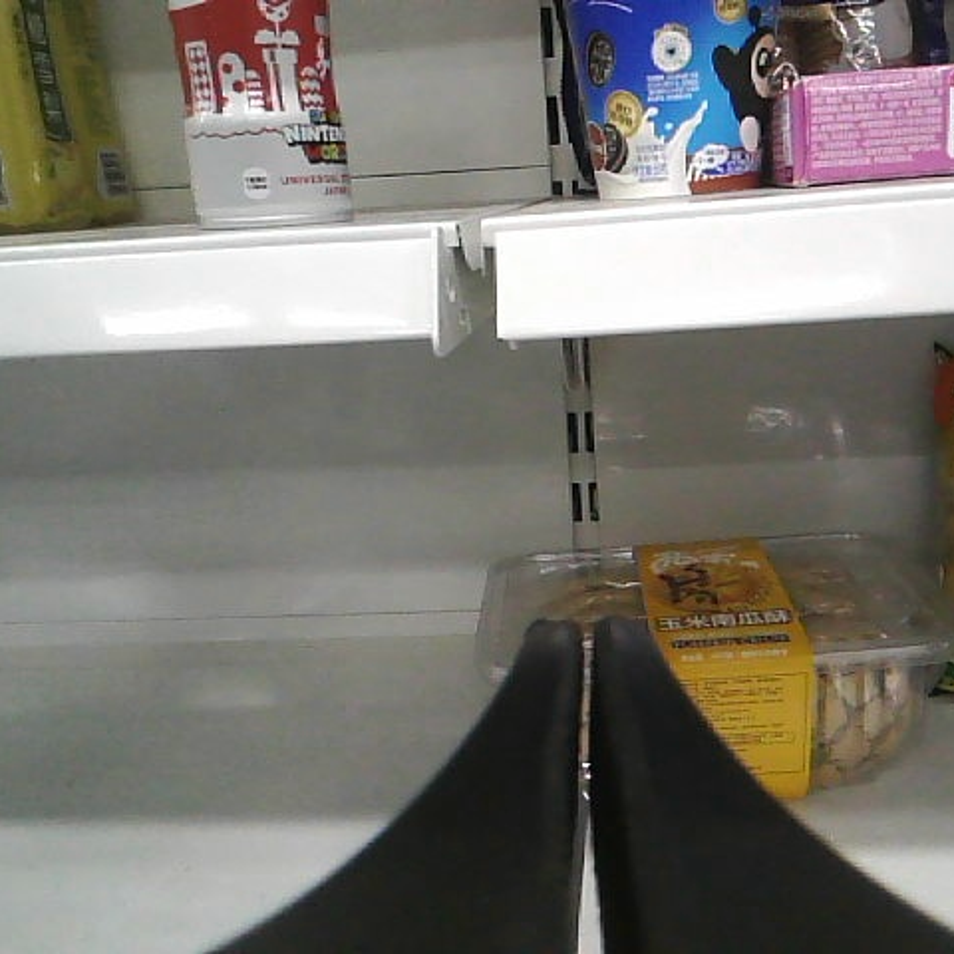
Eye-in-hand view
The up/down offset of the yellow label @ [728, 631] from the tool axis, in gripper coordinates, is 18.0 centimeters down.
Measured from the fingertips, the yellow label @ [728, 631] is 35.9 centimeters away.
